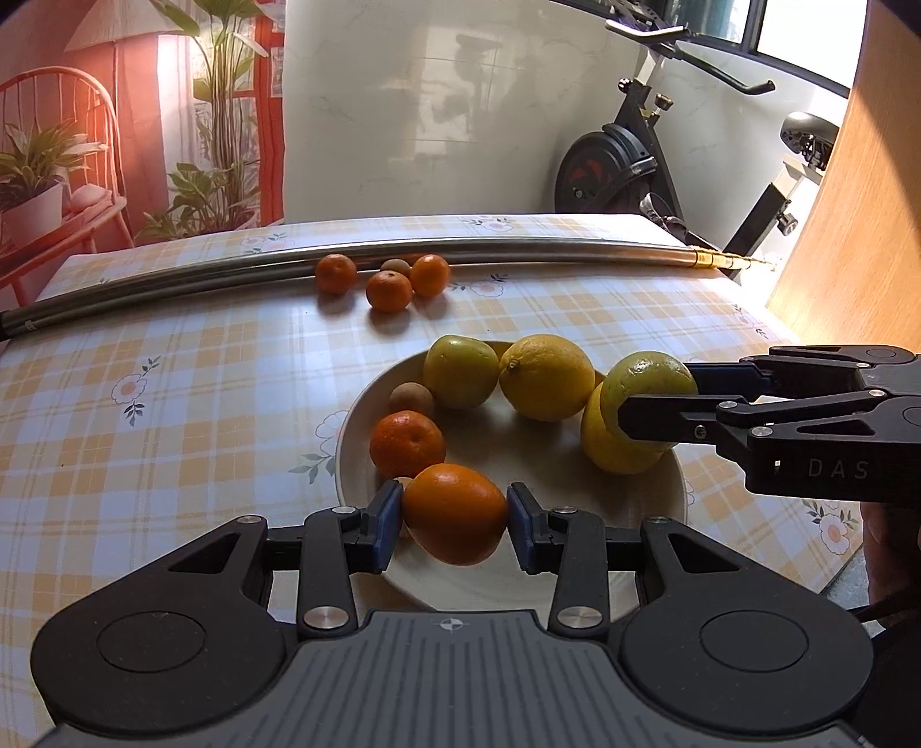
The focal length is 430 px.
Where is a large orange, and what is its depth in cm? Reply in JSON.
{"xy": [455, 512], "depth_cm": 13.5}
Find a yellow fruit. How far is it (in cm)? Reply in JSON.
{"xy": [545, 372], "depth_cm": 23.7}
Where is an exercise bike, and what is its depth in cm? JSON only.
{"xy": [615, 170], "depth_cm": 113.5}
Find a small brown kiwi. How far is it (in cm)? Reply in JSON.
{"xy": [398, 266], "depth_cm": 36.4}
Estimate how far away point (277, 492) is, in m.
0.22
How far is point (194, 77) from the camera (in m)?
0.62
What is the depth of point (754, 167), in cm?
91.6
